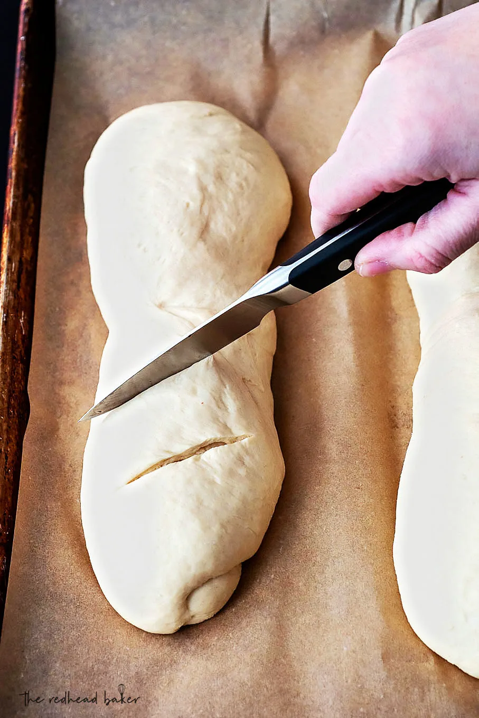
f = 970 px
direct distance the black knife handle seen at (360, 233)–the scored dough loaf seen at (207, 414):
12.2 cm
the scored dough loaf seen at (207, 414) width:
8.9 cm
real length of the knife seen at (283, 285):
19.7 cm
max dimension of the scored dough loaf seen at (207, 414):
27.7 cm
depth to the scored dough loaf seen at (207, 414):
48.5 cm
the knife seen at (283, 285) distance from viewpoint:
43.7 cm
